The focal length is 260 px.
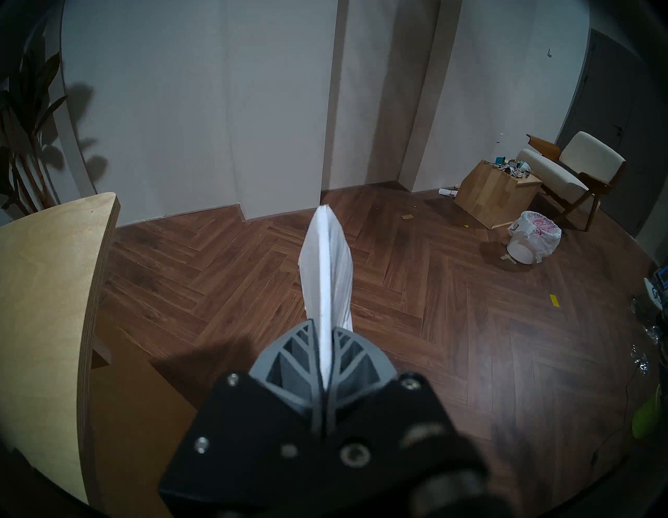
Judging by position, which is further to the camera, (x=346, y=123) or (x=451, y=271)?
(x=346, y=123)

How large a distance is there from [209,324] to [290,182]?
2.967ft

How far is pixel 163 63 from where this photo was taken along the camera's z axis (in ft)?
3.20

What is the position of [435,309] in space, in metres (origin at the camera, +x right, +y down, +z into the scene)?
(0.497, 0.241, 1.146)

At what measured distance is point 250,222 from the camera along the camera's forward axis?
1.50 meters

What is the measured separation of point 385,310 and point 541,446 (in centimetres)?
80.6

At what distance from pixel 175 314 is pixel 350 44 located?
1639 mm

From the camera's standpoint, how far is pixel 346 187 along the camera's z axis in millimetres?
1926

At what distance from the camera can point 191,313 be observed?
1014 millimetres

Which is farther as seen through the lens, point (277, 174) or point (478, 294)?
point (277, 174)

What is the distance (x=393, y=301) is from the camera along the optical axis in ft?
3.80

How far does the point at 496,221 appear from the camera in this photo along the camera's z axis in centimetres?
168.3

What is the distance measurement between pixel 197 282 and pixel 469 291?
4.370ft

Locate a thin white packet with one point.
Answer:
(328, 267)

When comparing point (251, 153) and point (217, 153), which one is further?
point (217, 153)

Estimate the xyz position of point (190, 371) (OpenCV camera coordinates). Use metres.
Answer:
(-0.489, 0.406, 0.844)

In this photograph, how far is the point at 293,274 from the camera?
123.1cm

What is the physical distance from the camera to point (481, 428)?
2.514ft
